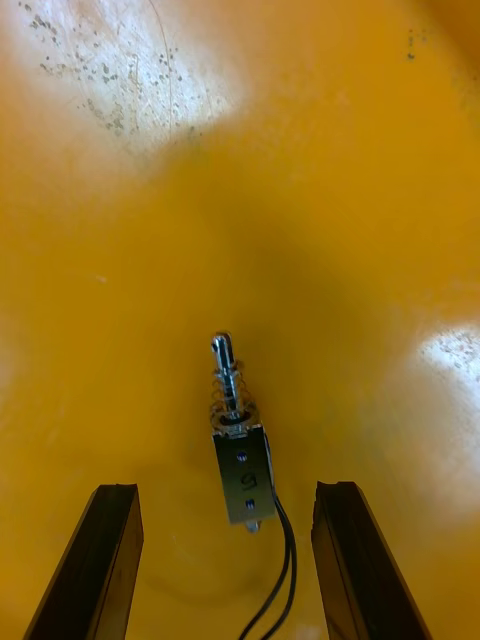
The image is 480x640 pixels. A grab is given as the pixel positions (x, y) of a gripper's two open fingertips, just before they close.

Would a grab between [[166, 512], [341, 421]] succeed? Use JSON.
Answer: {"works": true}

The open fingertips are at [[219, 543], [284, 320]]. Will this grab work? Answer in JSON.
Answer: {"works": true}

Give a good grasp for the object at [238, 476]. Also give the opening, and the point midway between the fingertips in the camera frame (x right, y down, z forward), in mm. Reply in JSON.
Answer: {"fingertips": [[176, 444], [300, 421]], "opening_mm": 37, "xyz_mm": [2, 36, 114]}

